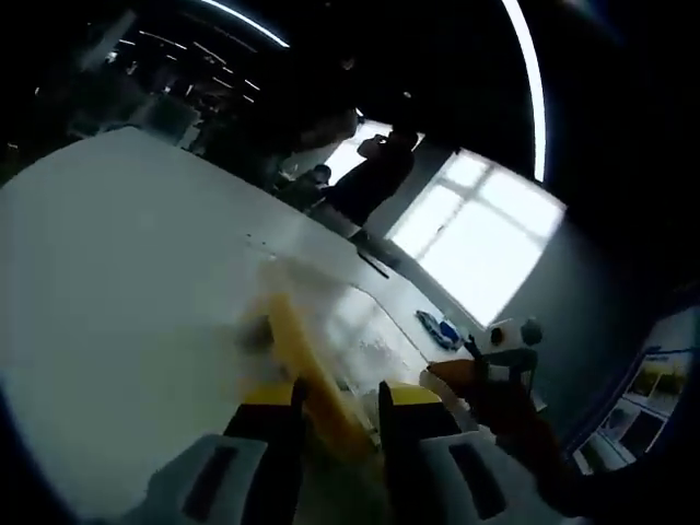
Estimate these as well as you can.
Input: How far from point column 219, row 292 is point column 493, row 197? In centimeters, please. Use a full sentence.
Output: Point column 493, row 197 and point column 219, row 292 are 308.5 cm apart.
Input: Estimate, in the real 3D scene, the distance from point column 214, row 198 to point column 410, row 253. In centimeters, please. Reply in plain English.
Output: Straight-line distance, point column 214, row 198 to point column 410, row 253: 277.5 cm.
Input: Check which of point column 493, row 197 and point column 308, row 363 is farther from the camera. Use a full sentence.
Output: Comparing point column 493, row 197 with point column 308, row 363, the object at greater depth is point column 493, row 197.
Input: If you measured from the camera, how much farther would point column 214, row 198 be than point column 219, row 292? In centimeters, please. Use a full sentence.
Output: Relative to point column 219, row 292, point column 214, row 198 is further back by 22.7 cm.
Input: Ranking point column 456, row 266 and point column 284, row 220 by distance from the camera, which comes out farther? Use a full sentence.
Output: As for point column 456, row 266 and point column 284, row 220, the farther away is point column 456, row 266.
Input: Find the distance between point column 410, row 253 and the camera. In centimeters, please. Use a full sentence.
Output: The estimated depth of point column 410, row 253 from the camera is 298.6 cm.
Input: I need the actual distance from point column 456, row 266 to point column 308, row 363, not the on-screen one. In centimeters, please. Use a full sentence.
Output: From point column 456, row 266 to point column 308, row 363 it is 273.2 cm.
